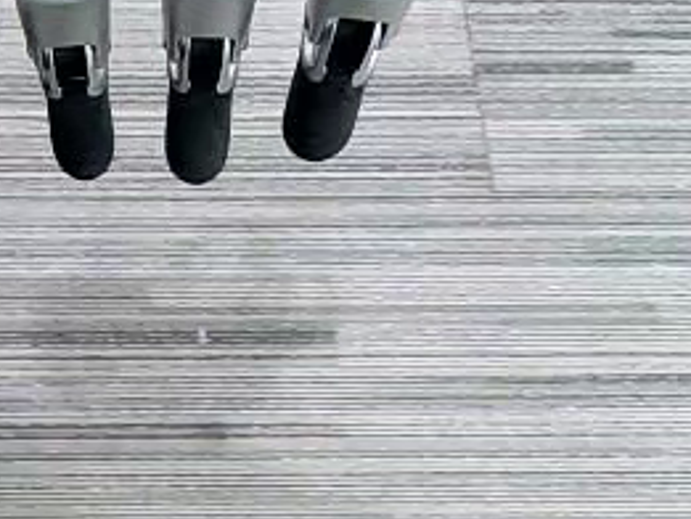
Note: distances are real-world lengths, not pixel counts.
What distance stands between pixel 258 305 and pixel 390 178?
0.146 metres

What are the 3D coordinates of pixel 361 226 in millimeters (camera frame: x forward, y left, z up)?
(648, -10, 23)

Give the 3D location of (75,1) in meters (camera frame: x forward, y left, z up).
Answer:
(0.143, 0.046, 0.045)

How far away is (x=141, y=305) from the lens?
1.907 feet

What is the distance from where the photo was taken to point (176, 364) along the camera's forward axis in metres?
0.571

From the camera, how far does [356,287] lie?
62.7 centimetres

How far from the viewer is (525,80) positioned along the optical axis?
73.2cm

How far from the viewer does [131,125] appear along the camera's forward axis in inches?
25.02

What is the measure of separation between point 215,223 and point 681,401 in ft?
1.141

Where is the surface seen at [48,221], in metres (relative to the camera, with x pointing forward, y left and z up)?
(0.589, 0.214, 0.031)

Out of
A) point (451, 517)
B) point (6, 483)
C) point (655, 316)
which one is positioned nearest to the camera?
point (6, 483)

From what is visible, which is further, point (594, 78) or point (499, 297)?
point (594, 78)

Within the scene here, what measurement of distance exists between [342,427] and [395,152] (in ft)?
0.723

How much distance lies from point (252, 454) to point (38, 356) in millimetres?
164

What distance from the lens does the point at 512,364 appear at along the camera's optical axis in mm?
633

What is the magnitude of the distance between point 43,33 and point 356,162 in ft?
1.704

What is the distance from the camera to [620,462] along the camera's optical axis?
62.3 centimetres

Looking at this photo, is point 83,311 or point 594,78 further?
point 594,78

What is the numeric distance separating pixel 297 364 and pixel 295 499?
9.5 centimetres

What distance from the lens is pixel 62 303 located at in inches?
22.31

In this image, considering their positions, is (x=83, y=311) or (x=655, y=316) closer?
(x=83, y=311)

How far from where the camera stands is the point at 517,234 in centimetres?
67.6

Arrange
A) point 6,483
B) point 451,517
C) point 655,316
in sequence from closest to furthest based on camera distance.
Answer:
point 6,483 < point 451,517 < point 655,316
